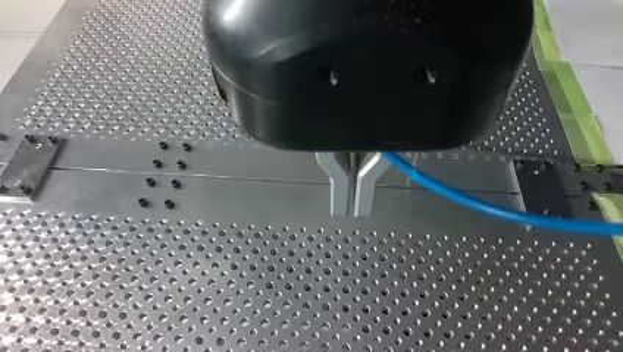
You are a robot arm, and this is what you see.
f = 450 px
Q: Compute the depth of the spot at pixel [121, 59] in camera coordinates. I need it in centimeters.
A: Estimated at 68.3 centimeters.
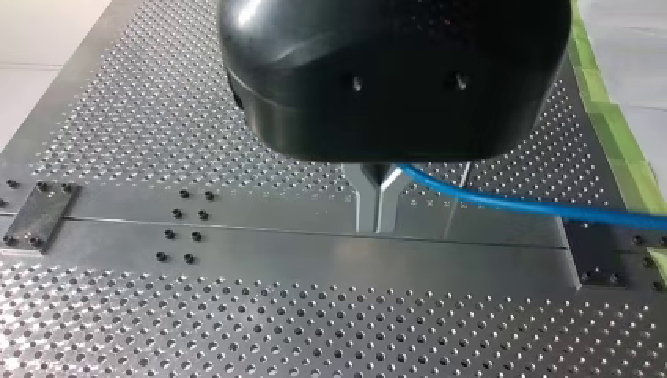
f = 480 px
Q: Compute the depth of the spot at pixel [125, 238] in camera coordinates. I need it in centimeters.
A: Estimated at 53.6 centimeters.
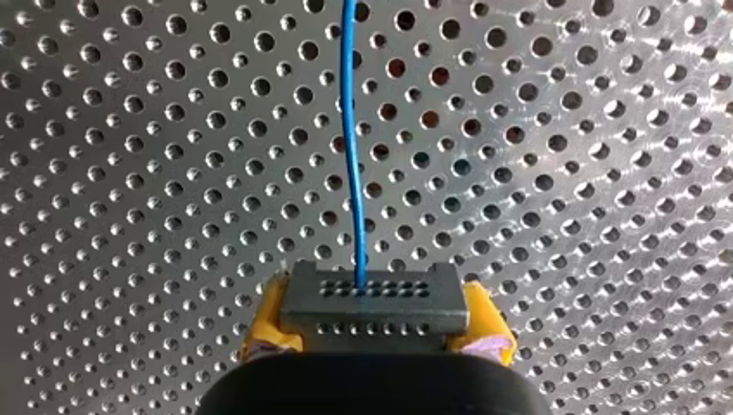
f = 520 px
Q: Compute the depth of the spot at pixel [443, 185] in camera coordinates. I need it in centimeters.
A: Estimated at 25.7 centimeters.
